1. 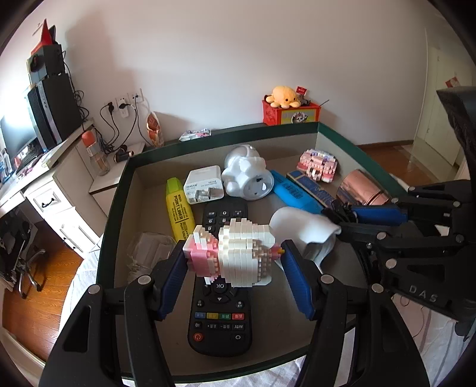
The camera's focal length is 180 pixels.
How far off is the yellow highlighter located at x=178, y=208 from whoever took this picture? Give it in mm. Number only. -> 187
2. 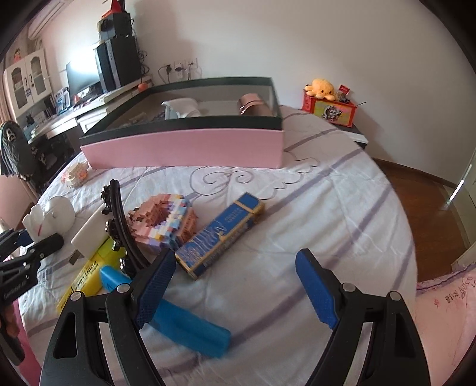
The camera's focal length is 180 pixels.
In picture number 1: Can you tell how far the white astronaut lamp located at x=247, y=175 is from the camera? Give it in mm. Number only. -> 177
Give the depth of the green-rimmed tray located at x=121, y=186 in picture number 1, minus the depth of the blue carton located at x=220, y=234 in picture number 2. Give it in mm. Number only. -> 44
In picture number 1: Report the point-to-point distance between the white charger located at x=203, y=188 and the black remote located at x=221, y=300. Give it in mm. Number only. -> 108
